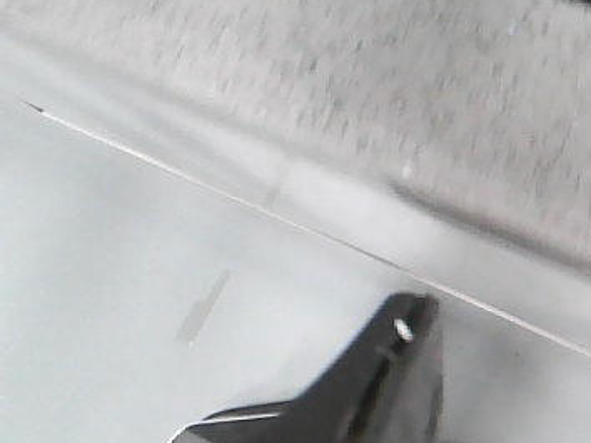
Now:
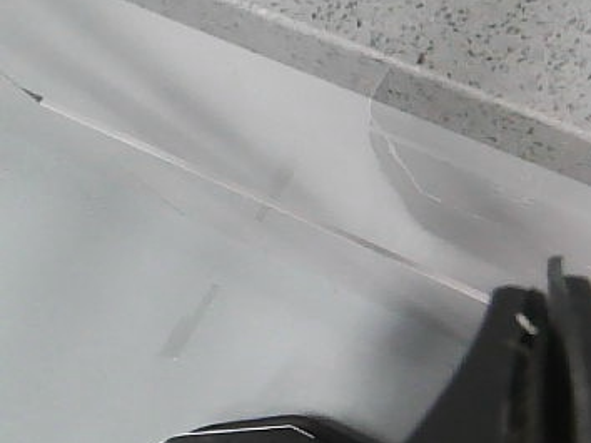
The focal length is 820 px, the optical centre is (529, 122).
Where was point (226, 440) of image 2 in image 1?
[243, 427]
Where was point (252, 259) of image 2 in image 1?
[262, 247]
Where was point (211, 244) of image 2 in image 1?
[220, 232]
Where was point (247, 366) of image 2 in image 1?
[261, 352]
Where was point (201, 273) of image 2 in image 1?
[211, 261]
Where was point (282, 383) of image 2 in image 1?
[296, 368]
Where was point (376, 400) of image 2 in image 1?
hidden
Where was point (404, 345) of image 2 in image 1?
hidden
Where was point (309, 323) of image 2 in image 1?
[320, 309]
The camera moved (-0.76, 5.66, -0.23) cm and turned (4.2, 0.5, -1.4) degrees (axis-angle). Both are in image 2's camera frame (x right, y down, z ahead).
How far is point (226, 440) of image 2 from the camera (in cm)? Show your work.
Same point in image 1: (243, 427)
Lens distortion: small
Corrected for the turn = (243, 427) rotated by (-4.2, -0.5, 1.4) degrees = (218, 491)
Disparity in y = 491 - 440 = 51 px
Pixels from centre = 491 - 122 = 369 px
Depth = (focal length * move down - pixels from centre * move ahead) / disparity = (820 * 5.66 - 369 * (-0.23)) / 51 = (4641.2 - (-84.87)) / 51 = 4726.07 / 51 = 92.7 cm
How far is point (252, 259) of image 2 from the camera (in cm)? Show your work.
Same point in image 1: (262, 247)
Lens distortion: small
Corrected for the turn = (262, 247) rotated by (-4.2, -0.5, 1.4) degrees = (247, 303)
Disparity in y = 303 - 259 = 44 px
Pixels from centre = 303 - 122 = 181 px
Depth = (focal length * move down - pixels from centre * move ahead) / disparity = (820 * 5.66 - 181 * (-0.23)) / 44 = (4641.2 - (-41.63)) / 44 = 4682.83 / 44 = 106.4 cm
